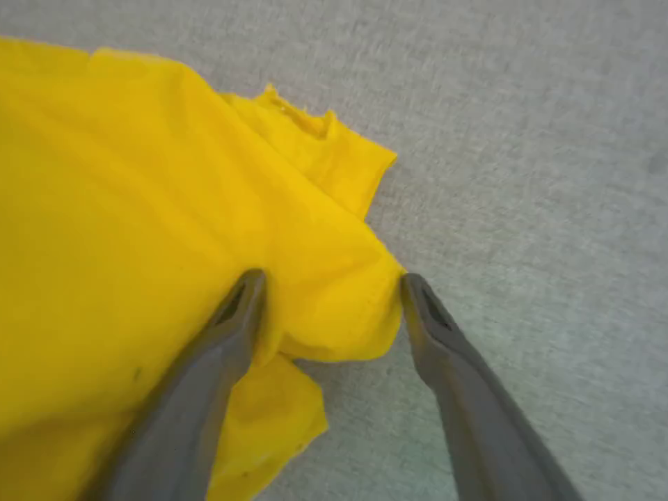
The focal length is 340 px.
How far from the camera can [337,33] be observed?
0.387 feet

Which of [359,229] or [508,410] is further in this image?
[359,229]

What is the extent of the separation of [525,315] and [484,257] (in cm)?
2.2

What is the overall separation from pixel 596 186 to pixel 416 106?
6.3cm

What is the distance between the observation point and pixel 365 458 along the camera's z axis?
0.357 feet

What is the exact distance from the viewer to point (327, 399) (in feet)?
0.36

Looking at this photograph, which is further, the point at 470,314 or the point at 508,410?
the point at 470,314

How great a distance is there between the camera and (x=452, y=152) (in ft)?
0.37

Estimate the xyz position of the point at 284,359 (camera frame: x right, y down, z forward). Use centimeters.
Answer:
(-1.5, 3.3, 10.5)

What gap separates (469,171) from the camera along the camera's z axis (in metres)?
0.11

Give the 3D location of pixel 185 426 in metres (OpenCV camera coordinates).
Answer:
(-0.027, 0.033, 0.062)

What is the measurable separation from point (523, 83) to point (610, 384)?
99 mm

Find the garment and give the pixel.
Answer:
(83, 229)

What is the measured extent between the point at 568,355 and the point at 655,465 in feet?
0.14

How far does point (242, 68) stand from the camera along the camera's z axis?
118 mm

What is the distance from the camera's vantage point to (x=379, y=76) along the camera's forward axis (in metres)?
0.12

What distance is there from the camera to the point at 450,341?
0.266 ft
